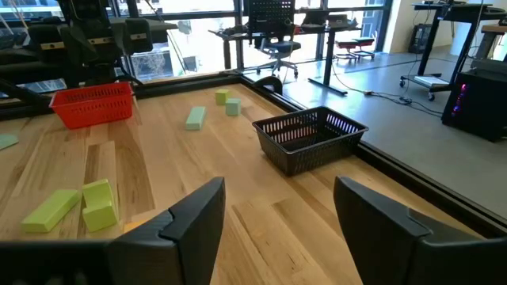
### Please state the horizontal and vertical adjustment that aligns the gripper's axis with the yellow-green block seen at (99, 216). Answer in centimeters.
Left 19.6 centimetres; down 12.7 centimetres.

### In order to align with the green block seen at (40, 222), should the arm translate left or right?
Left.

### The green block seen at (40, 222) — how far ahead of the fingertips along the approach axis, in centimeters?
14.4 centimetres.

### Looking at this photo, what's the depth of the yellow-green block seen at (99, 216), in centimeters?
29.5 centimetres.

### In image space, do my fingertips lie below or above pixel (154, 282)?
Above.

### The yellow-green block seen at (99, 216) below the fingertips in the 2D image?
Yes.

